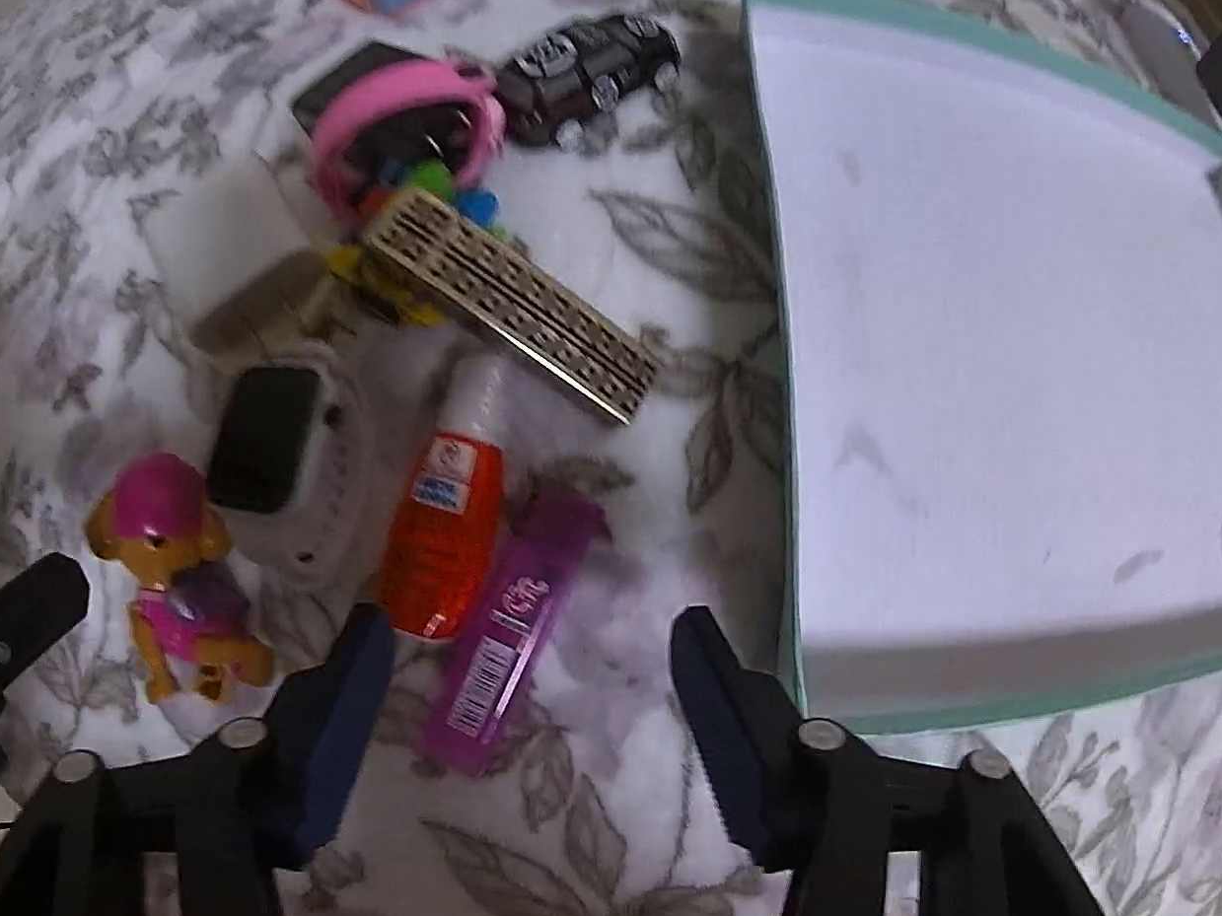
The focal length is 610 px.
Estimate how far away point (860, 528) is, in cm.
14.5
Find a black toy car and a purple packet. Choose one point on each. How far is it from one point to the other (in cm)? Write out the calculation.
Black toy car: pixel (589, 67), depth ≈ 16.2 cm
Purple packet: pixel (509, 644), depth ≈ 14.8 cm
Offset in the image plane ≈ 17.2 cm
Depth offset = 16.2 - 14.8 = 1.4 cm
Distance = √(offset in the image plane² + depth offset²) = √(17.2² + 1.4²) = 17.3 cm
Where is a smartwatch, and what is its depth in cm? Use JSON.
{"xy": [293, 461], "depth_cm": 12.9}
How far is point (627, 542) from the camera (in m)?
0.158
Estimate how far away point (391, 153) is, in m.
0.162
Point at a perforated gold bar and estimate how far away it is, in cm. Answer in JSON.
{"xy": [515, 305], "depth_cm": 14.4}
